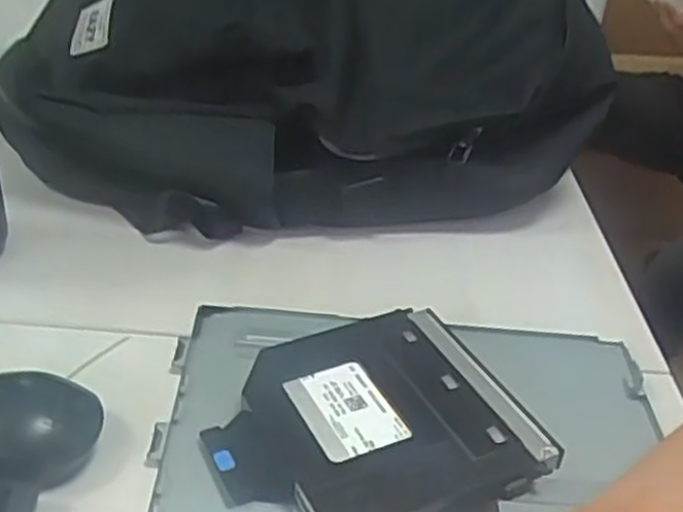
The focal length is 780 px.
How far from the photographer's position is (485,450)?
37.4 cm

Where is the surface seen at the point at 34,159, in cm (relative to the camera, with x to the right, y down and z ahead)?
(-22.4, -6.9, 58.2)

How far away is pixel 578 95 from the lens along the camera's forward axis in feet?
1.972

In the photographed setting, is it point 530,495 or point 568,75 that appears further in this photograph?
point 568,75

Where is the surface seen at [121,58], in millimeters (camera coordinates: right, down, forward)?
(-148, -131, 543)

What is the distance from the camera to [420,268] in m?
0.585

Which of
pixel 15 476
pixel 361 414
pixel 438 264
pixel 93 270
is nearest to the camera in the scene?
pixel 15 476

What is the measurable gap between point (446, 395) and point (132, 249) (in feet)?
0.812

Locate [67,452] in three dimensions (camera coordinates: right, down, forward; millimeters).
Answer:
(-128, 92, 358)

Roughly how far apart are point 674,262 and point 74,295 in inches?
40.03

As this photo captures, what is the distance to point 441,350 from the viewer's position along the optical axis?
430 mm

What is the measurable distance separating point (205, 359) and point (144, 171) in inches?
6.17

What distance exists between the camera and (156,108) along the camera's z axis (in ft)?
1.795

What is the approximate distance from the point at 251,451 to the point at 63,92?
29.8 cm

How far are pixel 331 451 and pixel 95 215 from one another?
0.280m

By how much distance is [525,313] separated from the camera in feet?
1.937

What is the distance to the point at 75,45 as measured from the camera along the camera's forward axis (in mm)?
550

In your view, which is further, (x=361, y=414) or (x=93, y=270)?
(x=93, y=270)

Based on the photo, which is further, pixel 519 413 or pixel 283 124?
pixel 283 124

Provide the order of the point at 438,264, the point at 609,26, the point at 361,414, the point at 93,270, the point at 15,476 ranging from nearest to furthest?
1. the point at 15,476
2. the point at 361,414
3. the point at 93,270
4. the point at 438,264
5. the point at 609,26

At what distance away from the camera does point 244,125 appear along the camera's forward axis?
54.6cm

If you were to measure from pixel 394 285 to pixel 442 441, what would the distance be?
212 mm

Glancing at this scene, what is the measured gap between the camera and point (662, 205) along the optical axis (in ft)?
5.225
